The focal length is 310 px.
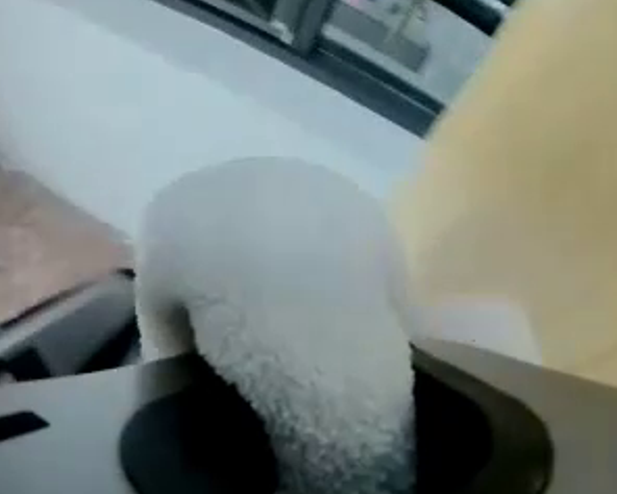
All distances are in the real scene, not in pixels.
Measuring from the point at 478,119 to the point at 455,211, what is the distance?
0.12m

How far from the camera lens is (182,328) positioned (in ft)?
0.31

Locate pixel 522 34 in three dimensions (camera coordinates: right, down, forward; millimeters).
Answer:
(250, -239, 263)

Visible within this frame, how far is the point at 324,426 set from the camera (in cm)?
7.4

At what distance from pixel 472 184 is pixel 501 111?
86 mm

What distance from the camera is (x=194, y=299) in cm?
8.4

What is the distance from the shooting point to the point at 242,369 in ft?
0.25

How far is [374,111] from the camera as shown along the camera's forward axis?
0.85 m

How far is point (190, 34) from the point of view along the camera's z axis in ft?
2.20

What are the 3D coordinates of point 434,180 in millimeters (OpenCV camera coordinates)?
(160, -81, 375)

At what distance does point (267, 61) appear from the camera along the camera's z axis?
747mm

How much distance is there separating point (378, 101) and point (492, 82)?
1.945 ft

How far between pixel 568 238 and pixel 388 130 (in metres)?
0.76

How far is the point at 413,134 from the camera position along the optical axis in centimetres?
88.1

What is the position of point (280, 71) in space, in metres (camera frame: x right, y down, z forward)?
(-0.084, -0.456, 0.748)

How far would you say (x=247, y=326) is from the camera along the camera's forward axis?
76 millimetres

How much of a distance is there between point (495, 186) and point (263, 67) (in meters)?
0.69
